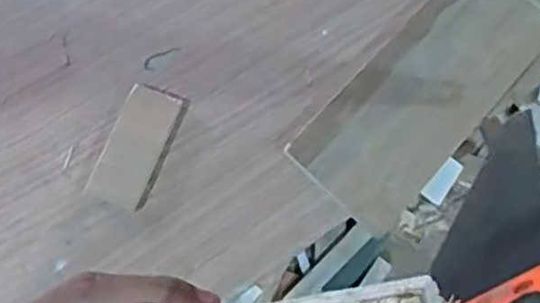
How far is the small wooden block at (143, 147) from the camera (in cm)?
72.6
